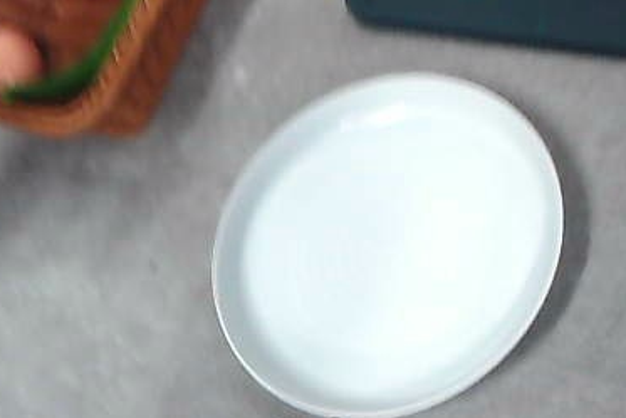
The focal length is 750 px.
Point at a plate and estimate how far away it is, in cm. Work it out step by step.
Pixel: (388, 240)
Opposite edges: (256, 378), (520, 114)
Apparent span = sqrt((520 - 256)**2 + (378 - 114)**2) = 373 px
True span ~ 18.5 cm
Distance from the camera = focal length * true span / apparent span = 750 * 18.5 / 373 = 37.2 cm
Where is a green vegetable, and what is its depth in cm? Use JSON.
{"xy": [71, 81], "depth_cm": 48.6}
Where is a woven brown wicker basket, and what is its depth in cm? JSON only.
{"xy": [64, 19], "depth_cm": 57.1}
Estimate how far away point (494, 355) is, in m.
0.333
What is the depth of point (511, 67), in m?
0.397
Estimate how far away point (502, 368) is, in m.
0.343
